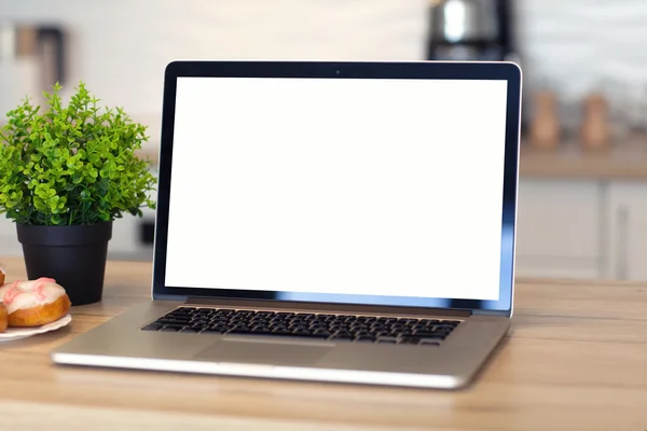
Report the longest visible dimension of the black plant pot at (68, 256). Round it. Spell it out.
Answer:
Ten centimetres
Length of the laptop touchpad at (264, 351) (longest side)? Round it. Spell it out.
Answer:
Eleven centimetres
Sanity check: how long is the laptop hinge at (325, 306) really? Round it. Spell it out.
Answer:
Twenty-eight centimetres
Find the depth of the black plant pot at (68, 256). Round it. Spell it out.
Answer:
One hundred forty-seven centimetres
Does the laptop at (326, 223) measure less than 50 centimetres from side to side? Yes or no?
Answer:
Yes
The laptop keyboard at (306, 327): how long? Round it. Spell it out.
Answer:
Twenty-eight centimetres
